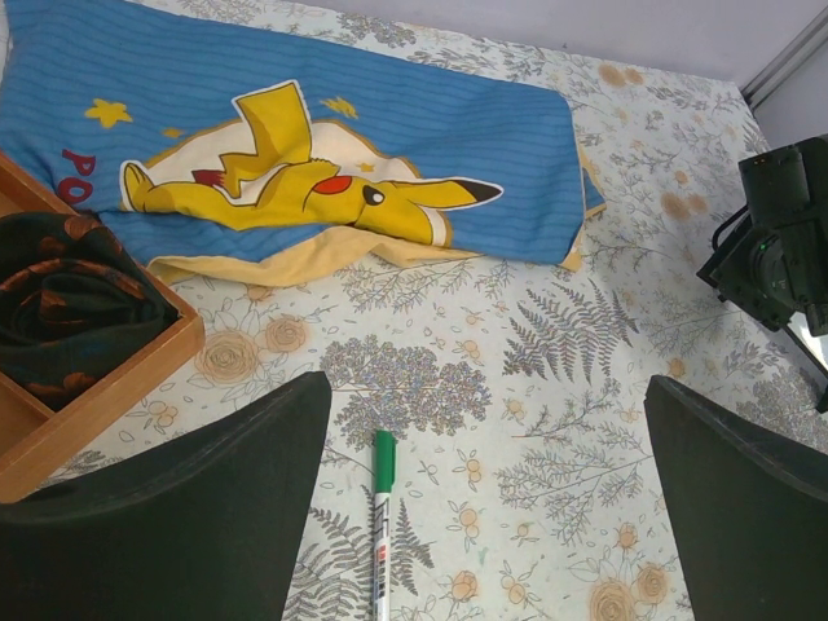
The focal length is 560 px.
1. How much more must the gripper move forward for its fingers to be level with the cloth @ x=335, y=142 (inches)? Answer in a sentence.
The fingertips would come level with the cloth @ x=335, y=142 after a forward move of 13.0 in.
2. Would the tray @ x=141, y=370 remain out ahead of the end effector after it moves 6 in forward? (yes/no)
No
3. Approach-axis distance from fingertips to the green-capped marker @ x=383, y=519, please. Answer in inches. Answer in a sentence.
The approach-axis offset between the TCP and the green-capped marker @ x=383, y=519 is 1.9 in.
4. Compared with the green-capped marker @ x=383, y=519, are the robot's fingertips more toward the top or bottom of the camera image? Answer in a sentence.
The robot's fingertips are closer to the top edge than the green-capped marker @ x=383, y=519.
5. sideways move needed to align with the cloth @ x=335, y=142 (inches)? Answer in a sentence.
The side offset from the fingertips to the cloth @ x=335, y=142 works out to 5.3 in to the left.
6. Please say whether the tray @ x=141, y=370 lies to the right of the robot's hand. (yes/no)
No
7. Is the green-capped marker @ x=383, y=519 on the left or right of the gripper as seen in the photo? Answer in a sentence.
The green-capped marker @ x=383, y=519 lies to the gripper's left.
